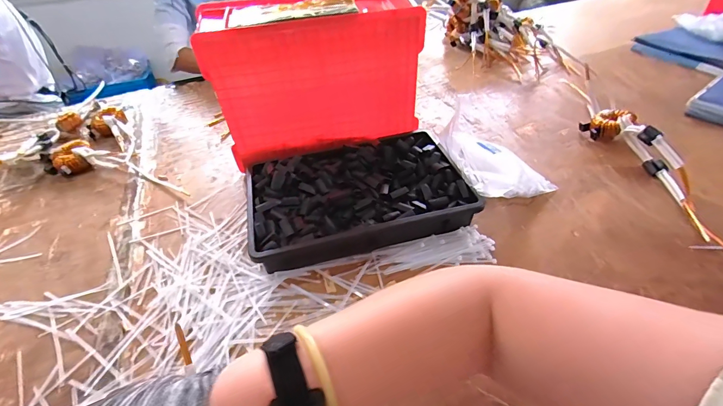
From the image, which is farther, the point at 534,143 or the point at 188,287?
the point at 534,143

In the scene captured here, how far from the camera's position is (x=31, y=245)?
24.60 inches

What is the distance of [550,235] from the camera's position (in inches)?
22.76

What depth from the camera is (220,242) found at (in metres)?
0.60

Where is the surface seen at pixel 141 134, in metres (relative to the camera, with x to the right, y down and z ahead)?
(-0.571, -0.178, 0.897)

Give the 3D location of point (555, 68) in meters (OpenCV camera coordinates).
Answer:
(0.561, -0.391, 1.017)

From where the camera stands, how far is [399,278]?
1.752ft

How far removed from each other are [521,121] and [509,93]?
0.14 m

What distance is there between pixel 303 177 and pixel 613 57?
996 mm

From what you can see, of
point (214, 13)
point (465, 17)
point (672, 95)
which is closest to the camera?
point (214, 13)

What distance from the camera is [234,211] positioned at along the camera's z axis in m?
0.66

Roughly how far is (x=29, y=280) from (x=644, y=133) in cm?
110.5

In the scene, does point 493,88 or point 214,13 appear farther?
point 493,88

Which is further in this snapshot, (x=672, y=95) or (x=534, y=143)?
(x=672, y=95)

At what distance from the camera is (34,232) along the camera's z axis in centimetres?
64.3

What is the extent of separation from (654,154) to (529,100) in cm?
32.4

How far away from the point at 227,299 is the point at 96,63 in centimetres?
249.1

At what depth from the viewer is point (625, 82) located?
0.94 metres

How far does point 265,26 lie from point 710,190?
79.9 centimetres

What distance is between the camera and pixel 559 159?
71.4 centimetres

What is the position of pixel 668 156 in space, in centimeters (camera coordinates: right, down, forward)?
(54.5, -8.3, 62.5)

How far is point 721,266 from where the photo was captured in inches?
20.30

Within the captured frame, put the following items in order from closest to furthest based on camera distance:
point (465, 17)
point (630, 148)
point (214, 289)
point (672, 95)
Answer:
point (214, 289)
point (630, 148)
point (672, 95)
point (465, 17)
